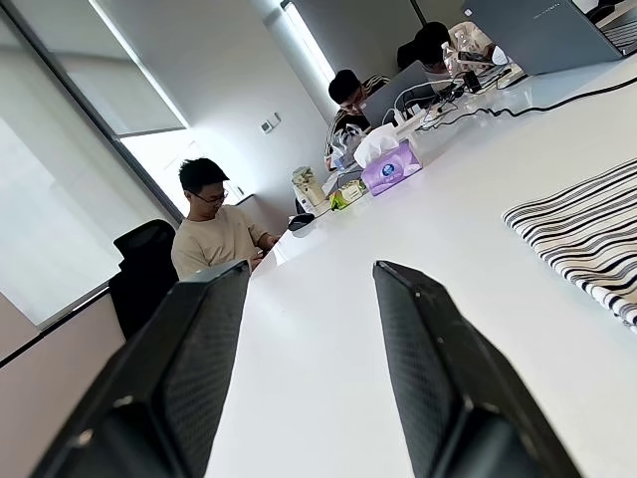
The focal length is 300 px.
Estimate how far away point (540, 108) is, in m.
0.496
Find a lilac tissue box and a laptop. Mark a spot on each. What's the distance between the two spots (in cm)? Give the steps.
Lilac tissue box: pixel (396, 164), depth ≈ 67.4 cm
Laptop: pixel (547, 35), depth ≈ 55.5 cm
Difference across the image ≈ 32.9 cm
Depth difference = 67.4 - 55.5 = 11.9 cm
Straight-line distance = sqrt(difference across the image^2 + depth difference^2) = sqrt(32.9^2 + 11.9^2) = 35.0 cm
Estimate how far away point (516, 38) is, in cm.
65.4
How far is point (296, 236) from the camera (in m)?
0.948
